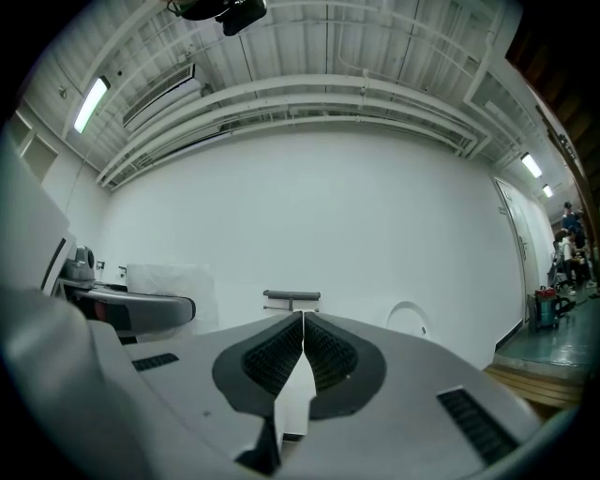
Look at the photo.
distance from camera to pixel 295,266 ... 90.1 cm
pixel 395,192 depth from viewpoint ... 100.7 cm
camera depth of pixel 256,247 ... 95.8 cm
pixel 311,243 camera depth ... 93.6 cm
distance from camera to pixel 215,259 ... 96.2 cm
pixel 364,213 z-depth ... 97.3 cm
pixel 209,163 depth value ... 127.7 cm
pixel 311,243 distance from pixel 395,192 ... 82.0 cm
